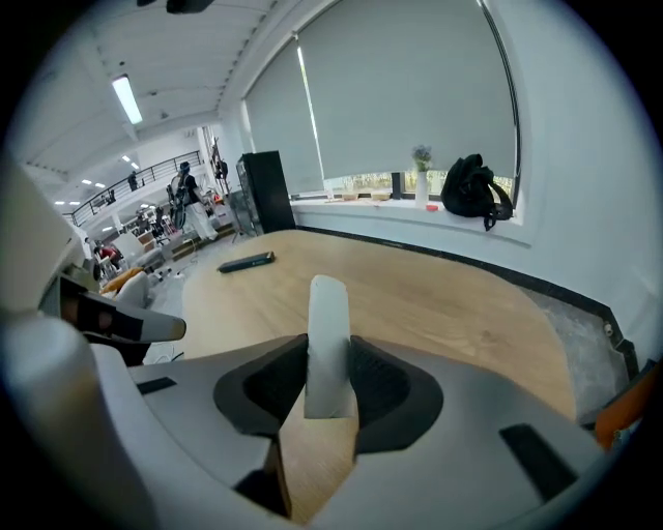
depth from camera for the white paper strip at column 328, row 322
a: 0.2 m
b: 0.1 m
b
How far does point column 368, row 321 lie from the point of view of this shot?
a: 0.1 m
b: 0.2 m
b
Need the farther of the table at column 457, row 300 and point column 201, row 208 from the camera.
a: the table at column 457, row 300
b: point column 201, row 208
b
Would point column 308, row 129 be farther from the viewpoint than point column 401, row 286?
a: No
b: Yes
b
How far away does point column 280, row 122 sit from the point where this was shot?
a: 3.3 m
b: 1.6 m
b
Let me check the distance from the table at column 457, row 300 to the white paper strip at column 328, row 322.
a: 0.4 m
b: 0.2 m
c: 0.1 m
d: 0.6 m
b
